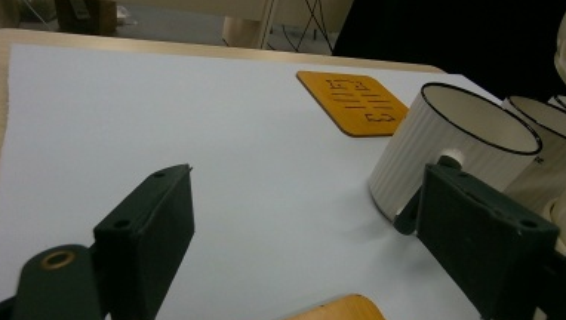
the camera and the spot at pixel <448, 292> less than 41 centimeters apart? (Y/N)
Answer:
Y
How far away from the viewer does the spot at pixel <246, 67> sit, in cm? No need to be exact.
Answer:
Its depth is about 41 centimeters.
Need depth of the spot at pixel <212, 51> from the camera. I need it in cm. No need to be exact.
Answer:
Depth: 47 centimeters.
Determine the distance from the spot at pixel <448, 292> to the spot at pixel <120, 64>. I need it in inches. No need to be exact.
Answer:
Best guess: 14 inches.
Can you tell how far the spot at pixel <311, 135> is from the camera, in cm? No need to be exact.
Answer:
33 centimeters, roughly.
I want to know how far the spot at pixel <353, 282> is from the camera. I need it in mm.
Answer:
Looks like 209 millimeters.
